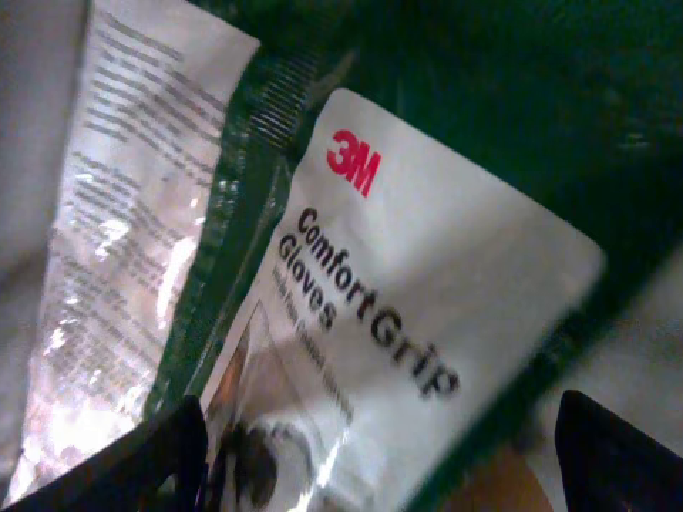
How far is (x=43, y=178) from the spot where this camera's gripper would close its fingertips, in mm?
113

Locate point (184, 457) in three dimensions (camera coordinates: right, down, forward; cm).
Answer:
(-2.9, 3.8, 8.9)

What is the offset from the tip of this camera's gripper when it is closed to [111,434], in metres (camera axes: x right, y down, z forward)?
(-0.079, 0.022, 0.055)

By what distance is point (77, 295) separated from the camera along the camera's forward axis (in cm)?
14.2

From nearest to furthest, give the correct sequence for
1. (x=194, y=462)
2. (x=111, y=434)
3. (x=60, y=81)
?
(x=194, y=462)
(x=60, y=81)
(x=111, y=434)

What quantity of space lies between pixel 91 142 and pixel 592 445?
13.5cm

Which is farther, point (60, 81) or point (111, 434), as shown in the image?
point (111, 434)

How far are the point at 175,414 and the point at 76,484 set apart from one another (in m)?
0.022

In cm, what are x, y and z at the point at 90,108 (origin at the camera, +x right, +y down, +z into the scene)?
(-6.4, -3.8, 12.4)

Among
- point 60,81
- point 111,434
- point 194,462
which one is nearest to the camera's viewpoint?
point 194,462

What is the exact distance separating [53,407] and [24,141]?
0.286 feet

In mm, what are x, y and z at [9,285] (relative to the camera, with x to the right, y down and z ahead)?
(-101, 9, 149)

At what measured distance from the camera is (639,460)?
0.065 metres

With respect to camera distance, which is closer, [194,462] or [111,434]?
[194,462]

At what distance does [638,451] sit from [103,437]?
150 millimetres

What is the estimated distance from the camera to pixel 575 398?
0.087 meters

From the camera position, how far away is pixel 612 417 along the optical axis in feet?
0.260

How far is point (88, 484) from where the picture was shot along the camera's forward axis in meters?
0.065

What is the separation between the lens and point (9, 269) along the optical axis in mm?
146

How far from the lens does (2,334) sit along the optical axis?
0.517 feet

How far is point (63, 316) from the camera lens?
148mm

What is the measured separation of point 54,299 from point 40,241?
18 millimetres

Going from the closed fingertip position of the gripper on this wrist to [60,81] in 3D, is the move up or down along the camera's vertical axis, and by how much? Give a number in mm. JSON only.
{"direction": "up", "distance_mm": 78}

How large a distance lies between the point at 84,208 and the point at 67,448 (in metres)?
0.086

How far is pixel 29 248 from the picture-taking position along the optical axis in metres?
0.144
